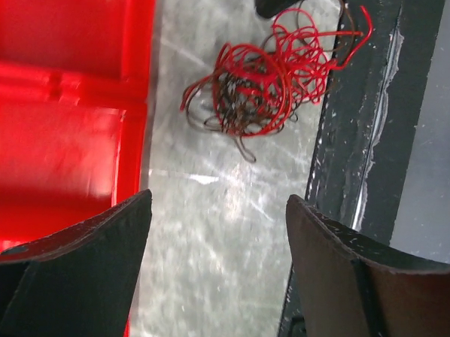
Horizontally speaking, is the red tray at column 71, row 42 right of the tool tip? Return a boolean. False
Ignoring left-right and up-down, how far ahead of the fingers along the approach axis is the red tray? I need it in centimetres. 16.9 cm.
